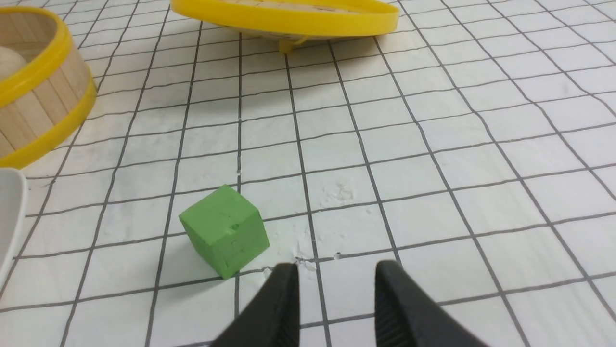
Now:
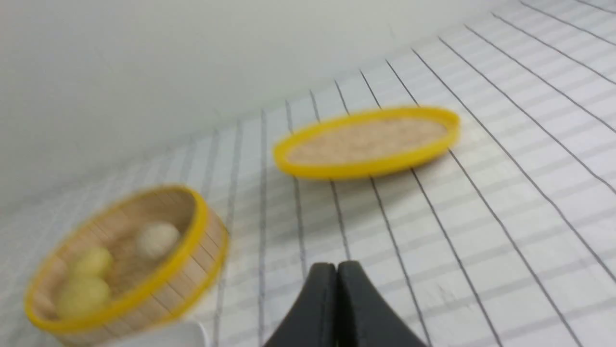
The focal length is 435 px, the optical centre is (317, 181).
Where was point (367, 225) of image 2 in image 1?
[271, 109]
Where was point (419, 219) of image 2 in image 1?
[332, 113]
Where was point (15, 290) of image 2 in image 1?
out of view
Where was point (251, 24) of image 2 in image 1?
out of view
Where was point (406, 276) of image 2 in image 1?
[303, 170]
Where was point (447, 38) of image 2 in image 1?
out of view
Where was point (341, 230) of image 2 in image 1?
[239, 110]
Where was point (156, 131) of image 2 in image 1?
out of view
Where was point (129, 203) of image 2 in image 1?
out of view
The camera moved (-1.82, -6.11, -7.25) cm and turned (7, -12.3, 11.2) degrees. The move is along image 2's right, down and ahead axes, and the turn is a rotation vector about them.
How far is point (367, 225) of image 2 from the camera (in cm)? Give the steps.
In image 1: (271, 109)
Lens distortion: small
With the camera's turn undone = (271, 109) rotated by (-7, 12.3, -11.2) degrees = (356, 164)
Shift in y = 164 - 225 = -61 px
Pixels from centre = 164 - 181 = -17 px
Depth = (focal length · move down - pixels from centre · move ahead) / shift = (435 · (-6.11) - (-17) · (-7.25)) / (-61) = (-2657.85 - 123.25) / (-61) = -2781.1 / (-61) = 45.6 cm
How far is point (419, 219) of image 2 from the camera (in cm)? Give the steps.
In image 1: (332, 113)
Lens distortion: small
With the camera's turn undone = (332, 113) rotated by (-7, 12.3, -11.2) degrees = (418, 155)
Shift in y = 155 - 219 = -64 px
Pixels from centre = 155 - 181 = -26 px
Depth = (focal length · move down - pixels from centre · move ahead) / shift = (435 · (-6.11) - (-26) · (-7.25)) / (-64) = (-2657.85 - 188.5) / (-64) = -2846.35 / (-64) = 44.5 cm
